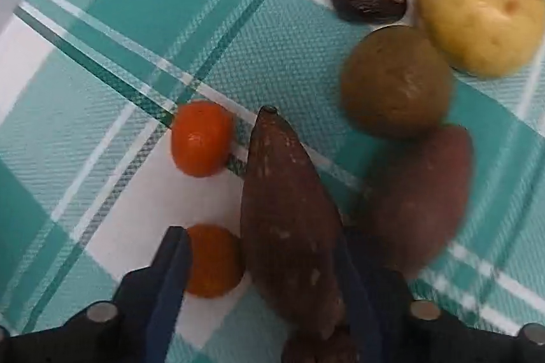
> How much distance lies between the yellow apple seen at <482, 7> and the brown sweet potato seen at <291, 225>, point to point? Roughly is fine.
120 mm.
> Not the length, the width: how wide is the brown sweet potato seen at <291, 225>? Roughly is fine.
37 mm.
